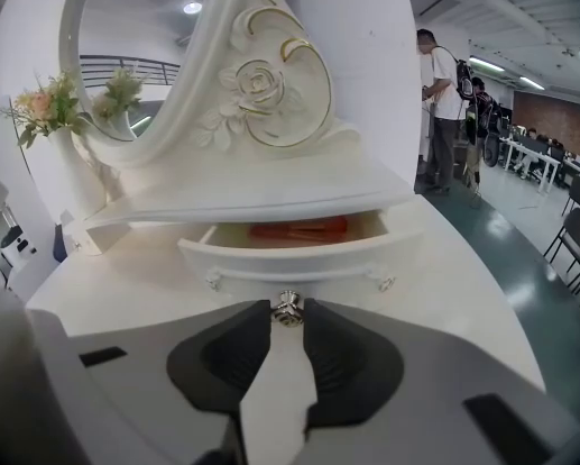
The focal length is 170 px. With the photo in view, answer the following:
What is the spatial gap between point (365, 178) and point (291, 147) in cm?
12.0

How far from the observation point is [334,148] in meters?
0.205

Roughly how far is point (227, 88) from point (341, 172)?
18.0 centimetres

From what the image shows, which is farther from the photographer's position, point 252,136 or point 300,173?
point 252,136

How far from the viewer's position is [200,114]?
187 millimetres

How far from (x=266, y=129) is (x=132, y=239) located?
37.6 centimetres

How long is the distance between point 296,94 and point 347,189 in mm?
141

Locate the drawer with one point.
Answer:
(295,260)

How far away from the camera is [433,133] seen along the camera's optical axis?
191.1 centimetres

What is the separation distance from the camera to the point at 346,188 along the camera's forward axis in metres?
0.120

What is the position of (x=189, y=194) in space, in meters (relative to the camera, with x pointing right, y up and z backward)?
(-0.119, 0.043, -0.178)

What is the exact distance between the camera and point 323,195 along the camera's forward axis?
0.115 m

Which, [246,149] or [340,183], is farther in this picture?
[246,149]

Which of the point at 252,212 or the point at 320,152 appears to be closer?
the point at 252,212

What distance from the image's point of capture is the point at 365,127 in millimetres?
207

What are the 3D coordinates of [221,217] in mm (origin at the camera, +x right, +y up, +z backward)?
(-55, 12, -130)

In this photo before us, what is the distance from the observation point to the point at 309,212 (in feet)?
0.375

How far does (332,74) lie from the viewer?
0.166 meters
